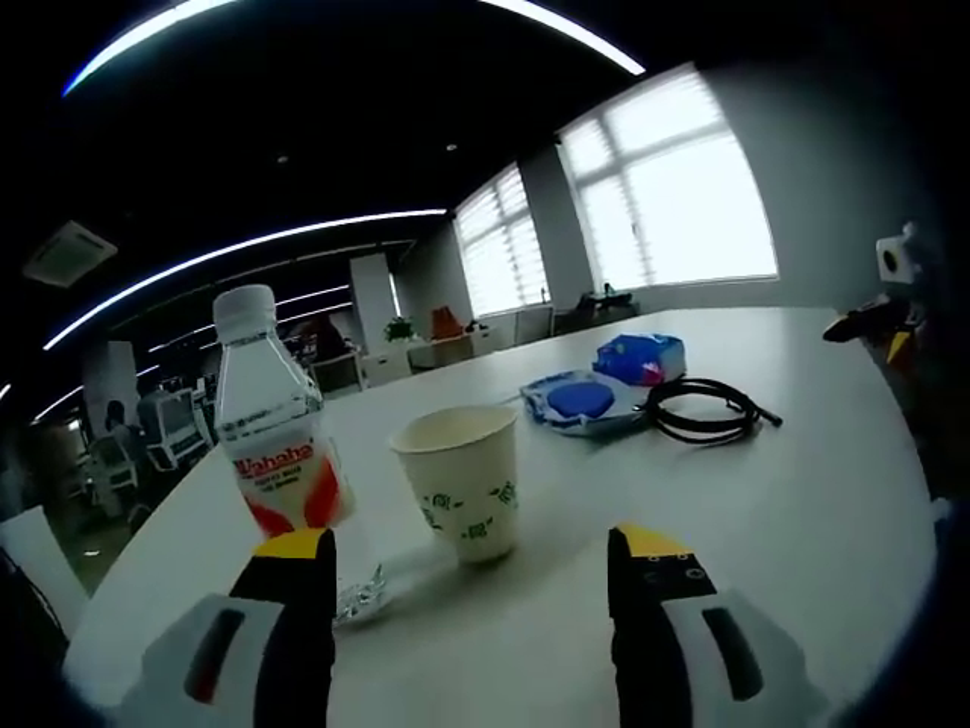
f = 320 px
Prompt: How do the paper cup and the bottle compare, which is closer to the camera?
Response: bottle

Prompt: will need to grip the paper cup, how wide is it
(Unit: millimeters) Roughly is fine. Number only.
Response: 57

